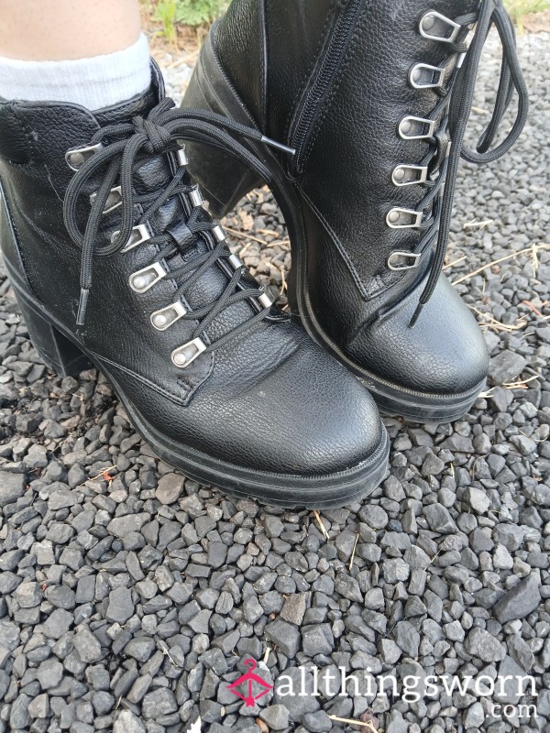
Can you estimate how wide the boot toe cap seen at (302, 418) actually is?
7.5 cm
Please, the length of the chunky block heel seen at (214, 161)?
8.4 cm
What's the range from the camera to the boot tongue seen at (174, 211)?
45.0 cm
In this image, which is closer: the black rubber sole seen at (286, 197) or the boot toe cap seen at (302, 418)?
the boot toe cap
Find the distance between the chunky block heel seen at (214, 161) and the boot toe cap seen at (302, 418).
19.8 cm
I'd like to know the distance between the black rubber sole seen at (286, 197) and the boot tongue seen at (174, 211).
9.6 cm
